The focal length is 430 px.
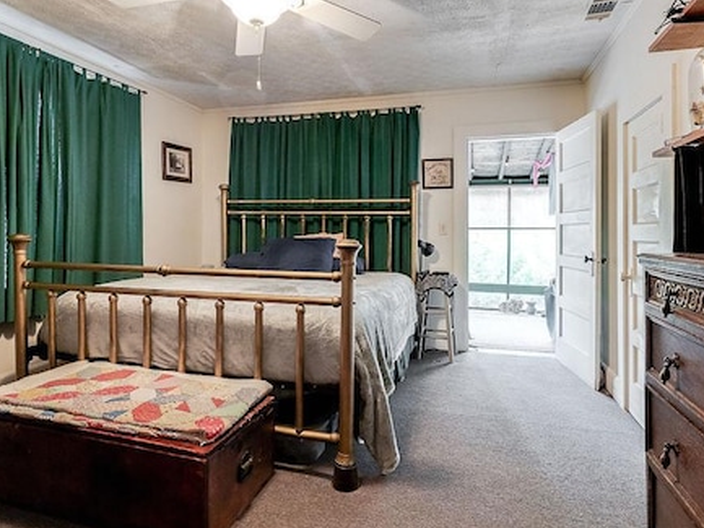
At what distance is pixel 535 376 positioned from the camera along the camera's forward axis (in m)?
3.45

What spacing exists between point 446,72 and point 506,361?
2.54 m

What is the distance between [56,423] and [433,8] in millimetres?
2733

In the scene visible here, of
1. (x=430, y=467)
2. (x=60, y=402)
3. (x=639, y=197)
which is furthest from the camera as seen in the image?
(x=639, y=197)

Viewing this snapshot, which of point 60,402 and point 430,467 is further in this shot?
point 430,467

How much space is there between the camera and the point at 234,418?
1.59 metres

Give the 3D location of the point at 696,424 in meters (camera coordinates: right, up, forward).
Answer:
(0.74, -0.34, 0.95)

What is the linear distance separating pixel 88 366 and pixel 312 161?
9.02 feet

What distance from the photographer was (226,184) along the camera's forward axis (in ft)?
14.6

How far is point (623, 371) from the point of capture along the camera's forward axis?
2778mm

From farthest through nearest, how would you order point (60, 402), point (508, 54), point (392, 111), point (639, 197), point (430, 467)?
point (392, 111) > point (508, 54) > point (639, 197) > point (430, 467) > point (60, 402)

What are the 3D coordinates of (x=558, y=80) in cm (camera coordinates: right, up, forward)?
(181, 162, 369)

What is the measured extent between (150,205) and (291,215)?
1318 millimetres

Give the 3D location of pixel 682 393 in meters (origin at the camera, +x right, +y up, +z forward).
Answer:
(0.77, -0.30, 1.03)

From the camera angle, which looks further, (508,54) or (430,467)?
(508,54)

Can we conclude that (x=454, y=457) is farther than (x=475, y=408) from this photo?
No

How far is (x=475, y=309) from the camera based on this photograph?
720cm

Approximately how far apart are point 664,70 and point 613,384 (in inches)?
78.0

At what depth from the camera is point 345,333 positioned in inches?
70.9

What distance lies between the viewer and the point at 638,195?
254 centimetres

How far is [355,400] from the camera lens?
1947 mm

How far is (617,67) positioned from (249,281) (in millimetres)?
2884

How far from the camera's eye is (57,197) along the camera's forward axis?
2.96 metres
